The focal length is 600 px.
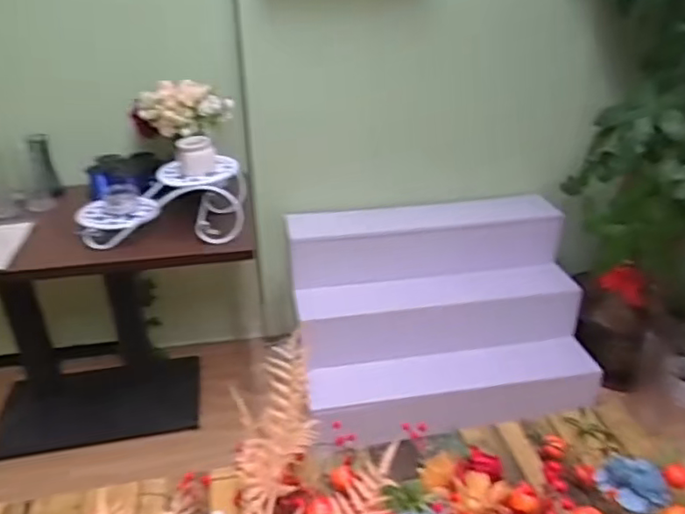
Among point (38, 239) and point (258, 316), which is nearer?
point (38, 239)

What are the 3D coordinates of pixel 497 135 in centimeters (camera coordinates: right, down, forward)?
(57.9, -45.4, 224.4)

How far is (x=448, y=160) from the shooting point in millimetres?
2317

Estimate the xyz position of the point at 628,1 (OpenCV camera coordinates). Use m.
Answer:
(0.801, -0.715, 1.668)

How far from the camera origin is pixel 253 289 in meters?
2.134

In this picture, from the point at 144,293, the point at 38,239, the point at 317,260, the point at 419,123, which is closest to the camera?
the point at 38,239

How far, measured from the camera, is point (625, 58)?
5.740ft

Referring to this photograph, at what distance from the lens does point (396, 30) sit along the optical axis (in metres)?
1.890

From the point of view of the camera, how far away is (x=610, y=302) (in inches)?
74.48

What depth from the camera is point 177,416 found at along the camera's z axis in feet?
7.136

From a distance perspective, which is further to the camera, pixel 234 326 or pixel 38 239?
pixel 234 326

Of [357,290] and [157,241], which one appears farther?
[357,290]

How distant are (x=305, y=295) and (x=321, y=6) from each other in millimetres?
1386

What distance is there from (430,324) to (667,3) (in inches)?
59.34

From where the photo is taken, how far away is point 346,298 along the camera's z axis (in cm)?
284.9

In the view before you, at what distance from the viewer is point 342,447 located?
96.6 centimetres

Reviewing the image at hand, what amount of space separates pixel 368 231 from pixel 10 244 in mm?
1416

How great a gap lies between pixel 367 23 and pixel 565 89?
0.744 metres

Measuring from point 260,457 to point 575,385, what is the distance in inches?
57.90

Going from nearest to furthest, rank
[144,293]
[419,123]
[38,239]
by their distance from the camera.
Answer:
[38,239]
[144,293]
[419,123]

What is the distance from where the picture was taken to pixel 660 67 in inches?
64.70

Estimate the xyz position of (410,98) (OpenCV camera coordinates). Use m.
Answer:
(0.231, -0.539, 2.043)

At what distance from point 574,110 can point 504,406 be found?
107.2 centimetres
